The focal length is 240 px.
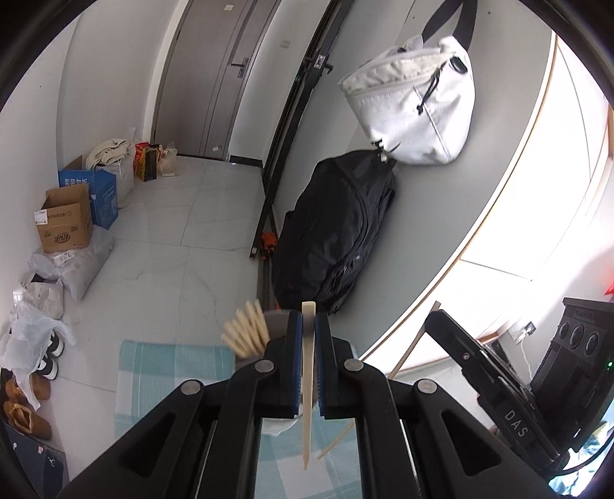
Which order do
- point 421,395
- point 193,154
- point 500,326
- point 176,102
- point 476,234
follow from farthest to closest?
point 193,154 > point 176,102 > point 500,326 > point 476,234 > point 421,395

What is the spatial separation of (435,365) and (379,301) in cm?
88.1

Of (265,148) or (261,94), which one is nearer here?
(261,94)

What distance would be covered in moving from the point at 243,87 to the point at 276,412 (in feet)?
7.864

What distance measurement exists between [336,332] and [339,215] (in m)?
0.364

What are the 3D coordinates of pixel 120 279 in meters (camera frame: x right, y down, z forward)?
(-0.817, 0.075, 0.802)

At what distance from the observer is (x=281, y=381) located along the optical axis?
0.073m

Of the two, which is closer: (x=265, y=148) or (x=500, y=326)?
(x=500, y=326)

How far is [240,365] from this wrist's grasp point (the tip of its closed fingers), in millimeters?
146

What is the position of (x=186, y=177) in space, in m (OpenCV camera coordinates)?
(-0.969, -0.688, 1.655)

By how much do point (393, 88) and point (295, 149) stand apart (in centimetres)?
108.0

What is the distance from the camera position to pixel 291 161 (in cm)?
128.1

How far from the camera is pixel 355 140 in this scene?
0.670m

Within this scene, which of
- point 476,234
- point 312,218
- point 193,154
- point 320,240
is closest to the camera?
point 476,234

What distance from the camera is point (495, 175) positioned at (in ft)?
0.867

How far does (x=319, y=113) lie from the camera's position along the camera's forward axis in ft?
3.177

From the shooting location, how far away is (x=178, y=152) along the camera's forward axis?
6.474 ft

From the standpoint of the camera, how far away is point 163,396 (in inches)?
10.60

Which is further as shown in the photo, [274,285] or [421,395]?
[274,285]

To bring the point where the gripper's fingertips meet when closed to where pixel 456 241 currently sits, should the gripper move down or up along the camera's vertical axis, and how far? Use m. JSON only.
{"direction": "up", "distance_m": 0.069}

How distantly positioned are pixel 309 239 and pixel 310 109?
957 mm

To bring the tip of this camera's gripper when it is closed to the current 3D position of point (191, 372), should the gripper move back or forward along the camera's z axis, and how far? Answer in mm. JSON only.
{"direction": "forward", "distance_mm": 190}

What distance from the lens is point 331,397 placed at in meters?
0.067

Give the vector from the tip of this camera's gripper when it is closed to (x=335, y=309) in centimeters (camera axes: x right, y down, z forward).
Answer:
(7.3, 8.1, 44.4)

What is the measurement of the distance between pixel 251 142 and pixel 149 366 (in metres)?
2.301

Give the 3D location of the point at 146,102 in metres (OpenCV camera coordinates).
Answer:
(-1.472, -1.464, 1.418)

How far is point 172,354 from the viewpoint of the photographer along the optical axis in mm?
329
